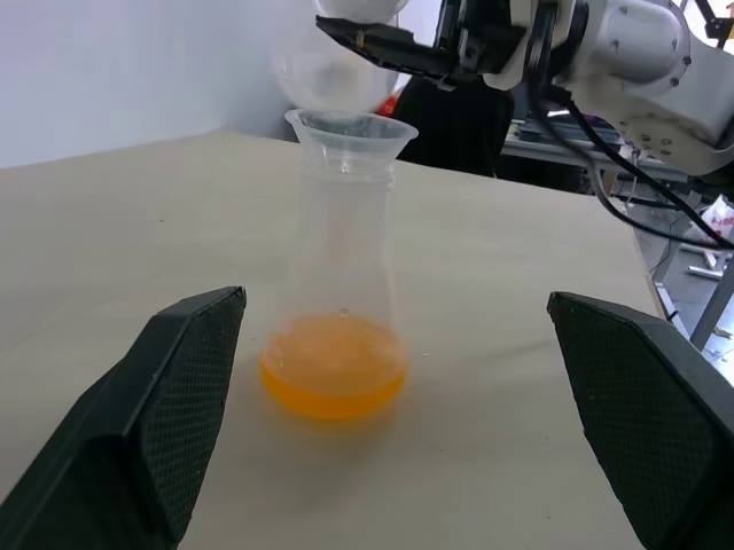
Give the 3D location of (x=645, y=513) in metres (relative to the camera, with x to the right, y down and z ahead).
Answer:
(0.043, 0.037, 0.069)

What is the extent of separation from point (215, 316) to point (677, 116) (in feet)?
0.95

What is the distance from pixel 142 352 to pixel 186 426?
0.044 feet

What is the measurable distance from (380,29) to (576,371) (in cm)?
23.5

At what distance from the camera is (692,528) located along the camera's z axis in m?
0.06

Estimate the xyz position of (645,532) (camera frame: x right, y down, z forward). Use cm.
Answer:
(4.3, 4.0, 6.9)

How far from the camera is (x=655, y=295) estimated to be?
477mm

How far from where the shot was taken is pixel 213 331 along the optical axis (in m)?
0.08

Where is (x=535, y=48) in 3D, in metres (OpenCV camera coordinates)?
(0.085, -0.116, 0.226)

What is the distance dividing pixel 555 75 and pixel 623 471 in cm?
24.2

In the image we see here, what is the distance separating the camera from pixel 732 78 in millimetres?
252

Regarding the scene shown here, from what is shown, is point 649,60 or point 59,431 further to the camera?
point 649,60

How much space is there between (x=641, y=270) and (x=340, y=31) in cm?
45.3

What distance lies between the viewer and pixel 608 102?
0.27 meters

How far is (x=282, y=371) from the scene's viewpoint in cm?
26.2

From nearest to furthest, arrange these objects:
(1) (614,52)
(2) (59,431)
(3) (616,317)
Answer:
(2) (59,431) < (3) (616,317) < (1) (614,52)

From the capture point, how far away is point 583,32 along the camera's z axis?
23.5 centimetres

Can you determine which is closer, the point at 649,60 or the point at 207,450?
the point at 207,450

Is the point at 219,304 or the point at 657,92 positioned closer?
the point at 219,304

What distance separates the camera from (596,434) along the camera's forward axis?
83 millimetres

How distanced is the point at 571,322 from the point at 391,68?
224 millimetres

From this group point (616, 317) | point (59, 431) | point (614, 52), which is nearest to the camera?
point (59, 431)

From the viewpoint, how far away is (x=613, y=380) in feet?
0.26
